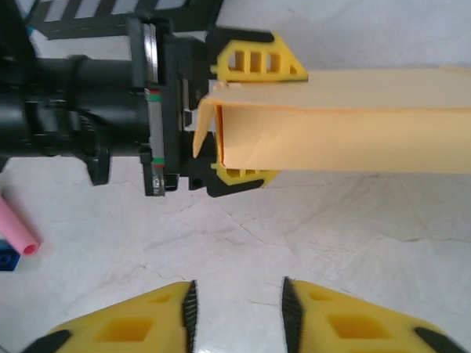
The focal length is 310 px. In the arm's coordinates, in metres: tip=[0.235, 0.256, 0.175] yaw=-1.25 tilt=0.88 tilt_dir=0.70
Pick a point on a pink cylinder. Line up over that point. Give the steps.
Pink cylinder: at (11, 222)
Going straight down, the gripper lands at: (328, 291)
Offset right in the image ≈ -0.398 m
Offset up in the image ≈ 0.088 m
Image right, in the arm's axes = (cos(yaw), sin(yaw)) = (cos(-1.25), sin(-1.25)) = (0.315, -0.949)
Image up, in the arm's axes = (-sin(yaw), cos(yaw)) = (0.949, 0.315)
Move = offset right × image right + offset up × image up = -0.398 × (0.315, -0.949) + 0.088 × (0.949, 0.315) = (-0.042, 0.405) m
New position = tip + move = (0.235, 0.256) + (-0.042, 0.405) = (0.193, 0.661) m
Length of the move = √((-0.042)² + 0.405²) = 0.407 m
Lined up before the move (within 0.02 m)? 0.407 ≥ 0.02, so no
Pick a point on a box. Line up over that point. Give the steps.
Box: at (356, 136)
Going straight down, the gripper lands at: (328, 291)
Offset right in the image ≈ 0.038 m
Offset up in the image ≈ 0.064 m
Image right, in the arm's axes = (cos(yaw), sin(yaw)) = (cos(-1.25), sin(-1.25)) = (0.315, -0.949)
Image up, in the arm's axes = (-sin(yaw), cos(yaw)) = (0.949, 0.315)
Move = offset right × image right + offset up × image up = 0.038 × (0.315, -0.949) + 0.064 × (0.949, 0.315) = (0.073, -0.016) m
New position = tip + move = (0.235, 0.256) + (0.073, -0.016) = (0.308, 0.240) m
Length of the move = √(0.073² + (-0.016)²) = 0.075 m
Lined up before the move (within 0.02 m)? 0.075 ≥ 0.02, so no
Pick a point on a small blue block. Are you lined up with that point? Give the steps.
Small blue block: at (1, 257)
Going straight down, the gripper lands at: (328, 291)
Offset right in the image ≈ -0.401 m
Offset up in the image ≈ 0.042 m
Image right, in the arm's axes = (cos(yaw), sin(yaw)) = (cos(-1.25), sin(-1.25)) = (0.315, -0.949)
Image up, in the arm's axes = (-sin(yaw), cos(yaw)) = (0.949, 0.315)
Move = offset right × image right + offset up × image up = -0.401 × (0.315, -0.949) + 0.042 × (0.949, 0.315) = (-0.086, 0.394) m
New position = tip + move = (0.235, 0.256) + (-0.086, 0.394) = (0.149, 0.650) m
Length of the move = √((-0.086)² + 0.394²) = 0.403 m
Lined up (within 0.02 m)? 0.403 ≥ 0.02, so no
